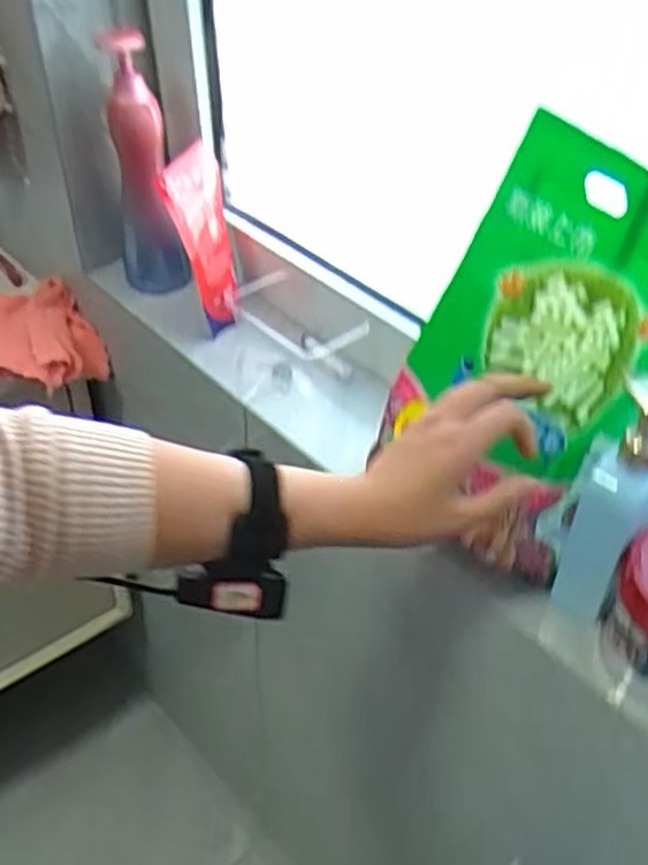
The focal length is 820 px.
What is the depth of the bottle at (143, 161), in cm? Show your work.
Edges: (114, 29), (161, 294)
True size: about 25.5 cm
Size in the image = sqrt((161 - 114)^2 + (294 - 29)^2) = 269 px
Distance from the camera = focal length * true size / size in the image = 820 * 25.5 / 269 = 77.7 cm
